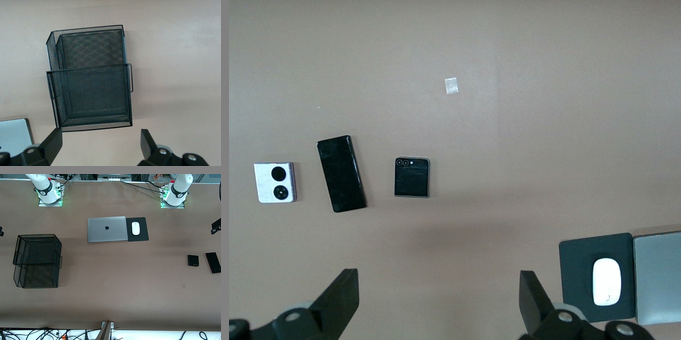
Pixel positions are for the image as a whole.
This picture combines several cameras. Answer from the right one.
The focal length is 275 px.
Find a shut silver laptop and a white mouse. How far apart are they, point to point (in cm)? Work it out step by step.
Shut silver laptop: pixel (658, 275), depth ≈ 59.8 cm
White mouse: pixel (606, 281), depth ≈ 59.6 cm
Difference in the image plane ≈ 11.7 cm
Depth difference = 59.8 - 59.6 = 0.2 cm
Straight-line distance = √(difference in the image plane² + depth difference²) = √(11.7² + 0.2²) = 11.7 cm
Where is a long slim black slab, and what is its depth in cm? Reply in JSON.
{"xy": [341, 174], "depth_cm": 57.7}
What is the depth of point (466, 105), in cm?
56.0
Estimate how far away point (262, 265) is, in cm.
61.9
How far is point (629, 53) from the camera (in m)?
0.540
